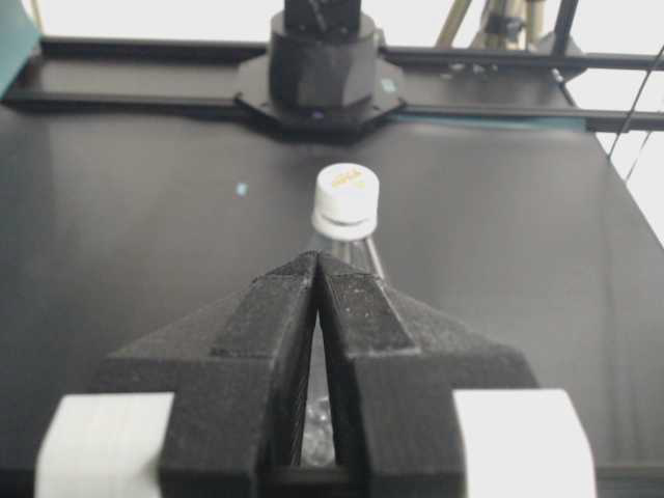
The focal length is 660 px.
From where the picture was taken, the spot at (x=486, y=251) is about 22.4 inches away.
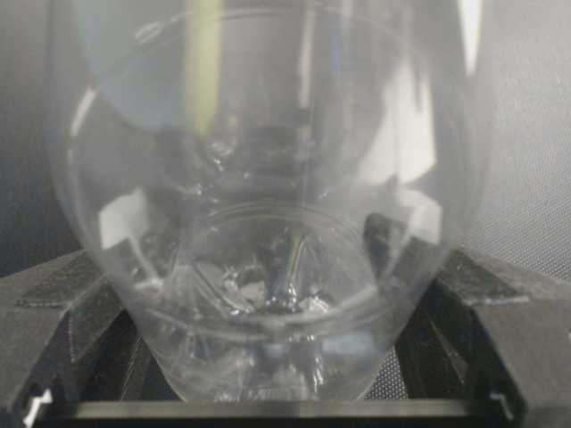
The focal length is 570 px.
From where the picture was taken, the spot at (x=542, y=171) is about 9.9 inches away.
